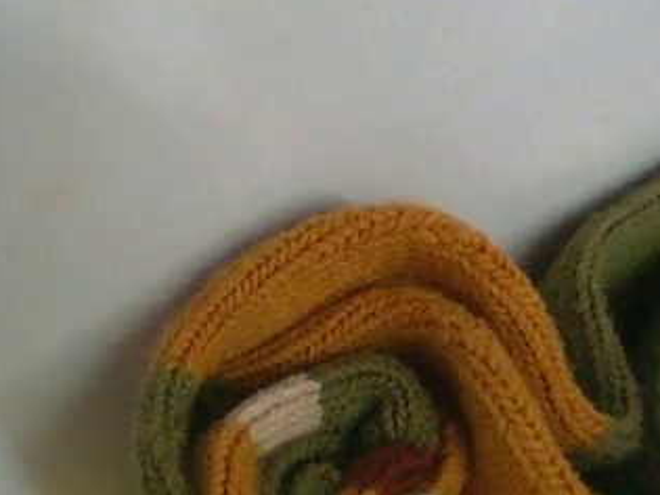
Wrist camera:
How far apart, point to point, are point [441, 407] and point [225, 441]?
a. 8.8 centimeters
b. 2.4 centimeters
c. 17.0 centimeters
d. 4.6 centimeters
b.
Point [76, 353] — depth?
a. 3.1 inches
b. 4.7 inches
a.
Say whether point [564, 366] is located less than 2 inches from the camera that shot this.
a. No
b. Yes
a.
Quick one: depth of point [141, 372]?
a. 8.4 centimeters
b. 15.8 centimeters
a.
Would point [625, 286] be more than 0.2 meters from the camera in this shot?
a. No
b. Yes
a.
